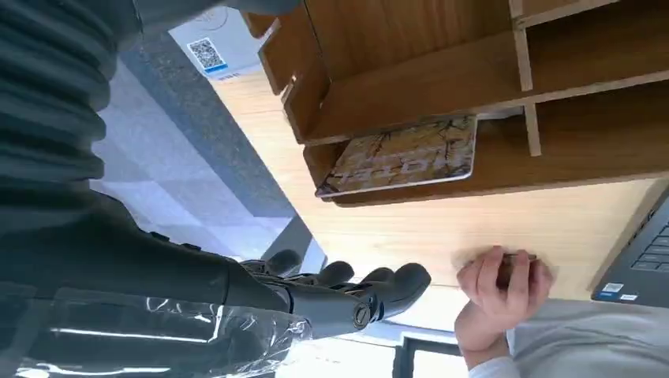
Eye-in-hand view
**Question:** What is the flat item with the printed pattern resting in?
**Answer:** The brown wooden organizer

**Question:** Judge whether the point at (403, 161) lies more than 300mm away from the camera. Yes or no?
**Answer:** No.

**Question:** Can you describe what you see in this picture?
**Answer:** A black robotic hand and arm reach over a light wood table with a brown wooden compartment organizer holding a flat patterned item, while a person's hand grips a small dark object near a laptop.

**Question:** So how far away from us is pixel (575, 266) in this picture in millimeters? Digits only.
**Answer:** 442

